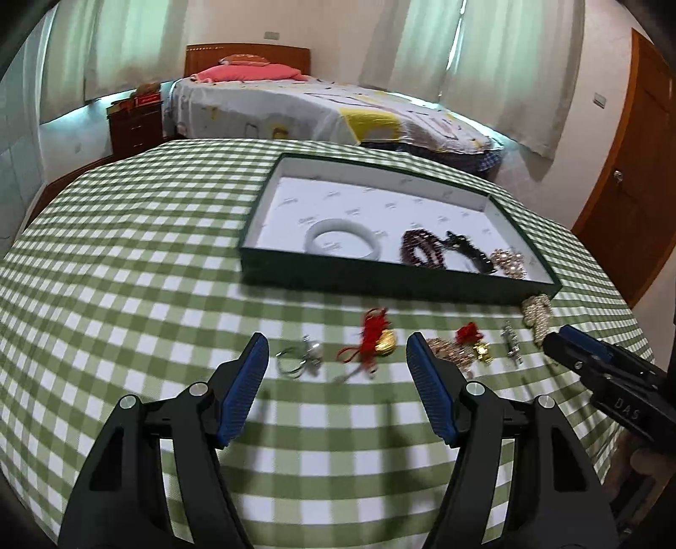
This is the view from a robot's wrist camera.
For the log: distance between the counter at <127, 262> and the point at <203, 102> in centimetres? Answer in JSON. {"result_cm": 130.5}
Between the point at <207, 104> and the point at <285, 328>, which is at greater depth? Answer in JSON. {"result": "point at <207, 104>"}
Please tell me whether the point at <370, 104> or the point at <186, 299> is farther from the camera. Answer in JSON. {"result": "point at <370, 104>"}
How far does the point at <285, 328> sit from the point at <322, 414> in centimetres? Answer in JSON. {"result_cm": 6.3}
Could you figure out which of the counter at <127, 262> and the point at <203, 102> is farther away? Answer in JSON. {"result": "point at <203, 102>"}
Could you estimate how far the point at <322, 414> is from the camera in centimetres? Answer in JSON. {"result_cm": 13.1}
